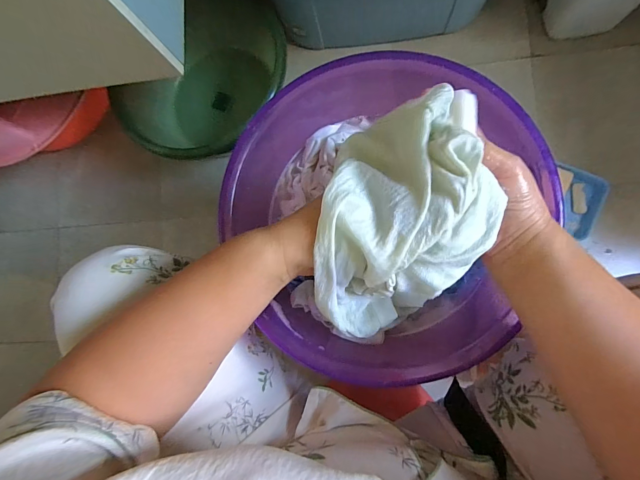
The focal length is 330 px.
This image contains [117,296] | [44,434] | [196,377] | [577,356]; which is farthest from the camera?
[117,296]

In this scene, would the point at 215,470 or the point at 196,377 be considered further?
the point at 196,377

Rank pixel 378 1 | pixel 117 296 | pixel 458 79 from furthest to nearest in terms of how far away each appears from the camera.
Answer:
pixel 378 1 > pixel 458 79 > pixel 117 296

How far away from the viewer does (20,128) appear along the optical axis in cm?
72.8

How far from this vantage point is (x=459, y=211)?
219 mm

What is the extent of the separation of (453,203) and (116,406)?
0.278m

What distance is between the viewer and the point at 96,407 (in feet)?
0.766

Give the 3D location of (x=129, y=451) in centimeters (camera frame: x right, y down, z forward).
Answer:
(-12.7, 14.1, 21.9)

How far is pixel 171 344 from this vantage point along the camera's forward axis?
0.253 metres

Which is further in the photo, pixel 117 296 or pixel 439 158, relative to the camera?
pixel 117 296

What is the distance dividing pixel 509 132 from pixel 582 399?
9.74 inches

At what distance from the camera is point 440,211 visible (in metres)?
0.221

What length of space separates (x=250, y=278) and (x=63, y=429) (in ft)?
0.477

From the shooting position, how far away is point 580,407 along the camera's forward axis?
9.33 inches

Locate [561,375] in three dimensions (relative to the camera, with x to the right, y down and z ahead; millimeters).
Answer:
(180, 100, 243)

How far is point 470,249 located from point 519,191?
0.196 ft

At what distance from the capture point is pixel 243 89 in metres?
0.856

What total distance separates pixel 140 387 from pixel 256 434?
0.556 ft

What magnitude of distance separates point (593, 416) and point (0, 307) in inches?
48.91

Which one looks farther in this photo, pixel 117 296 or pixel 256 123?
pixel 256 123

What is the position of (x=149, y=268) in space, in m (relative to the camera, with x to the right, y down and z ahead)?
(-0.178, 0.030, 0.343)

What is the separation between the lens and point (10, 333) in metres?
0.896

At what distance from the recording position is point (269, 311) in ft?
1.195
